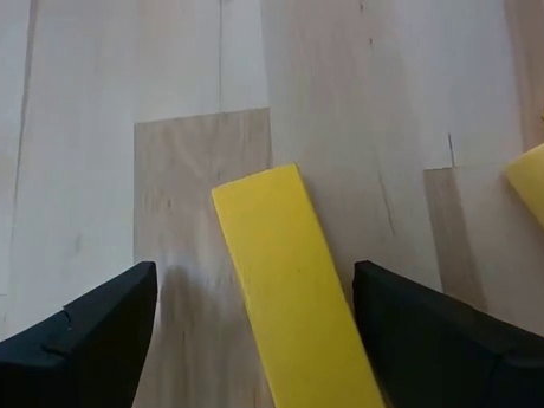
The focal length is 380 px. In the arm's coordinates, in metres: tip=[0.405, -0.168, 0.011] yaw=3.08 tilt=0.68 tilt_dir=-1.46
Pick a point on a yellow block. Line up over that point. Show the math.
Yellow block: at (296, 296)
Going straight down, the gripper lands at: (254, 283)
Error right in the picture ≈ 0.011 m
Error up in the picture ≈ -0.005 m
Picture right, in the arm's axes = (cos(yaw), sin(yaw)) = (cos(3.08), sin(3.08)) = (-0.998, 0.062)
Picture up, in the arm's axes = (-sin(yaw), cos(yaw)) = (-0.062, -0.998)
Move = error right × picture right + error up × picture up = 0.011 × (-0.998, 0.062) + (-0.005) × (-0.062, -0.998) = (-0.011, 0.006) m
Goal = tip + move = (0.405, -0.168) + (-0.011, 0.006) = (0.394, -0.162) m
Length of the move = √((-0.011)² + 0.006²) = 0.013 m
Already lined up (within 0.02 m)? 0.013 < 0.02, so yes
